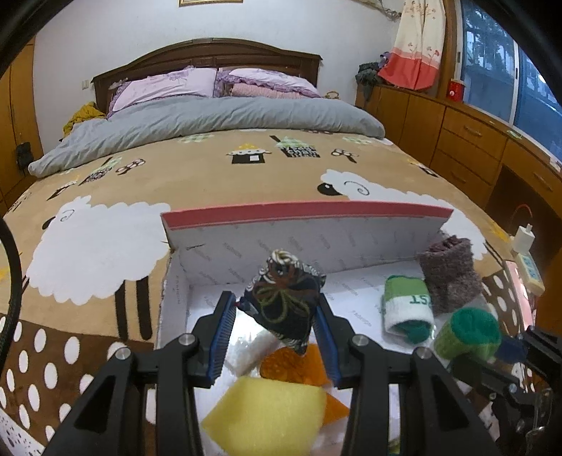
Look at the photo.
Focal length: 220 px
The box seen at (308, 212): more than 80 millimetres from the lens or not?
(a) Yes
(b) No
a
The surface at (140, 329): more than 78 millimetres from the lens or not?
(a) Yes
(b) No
a
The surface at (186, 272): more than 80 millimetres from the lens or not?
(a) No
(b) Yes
b
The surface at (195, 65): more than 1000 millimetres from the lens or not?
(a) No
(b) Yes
b
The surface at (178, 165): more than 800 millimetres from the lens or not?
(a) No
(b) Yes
a
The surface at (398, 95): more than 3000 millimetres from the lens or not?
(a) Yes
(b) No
b
